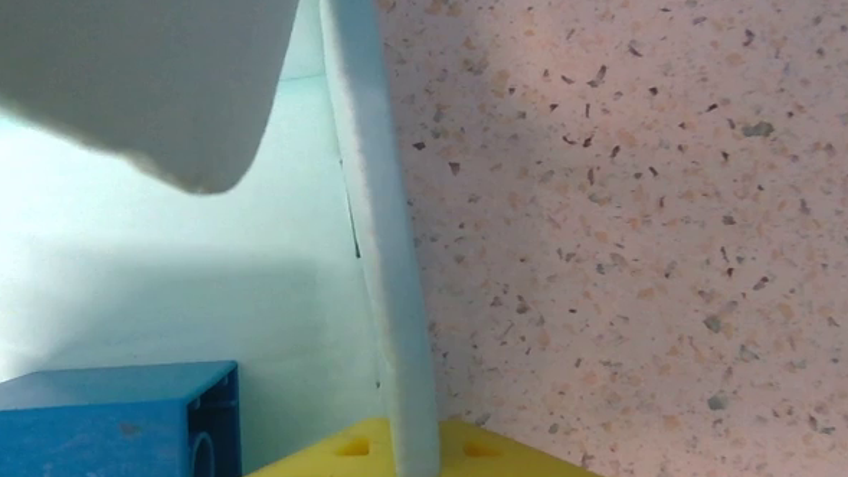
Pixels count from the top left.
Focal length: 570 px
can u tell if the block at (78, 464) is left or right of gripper Left, I think.
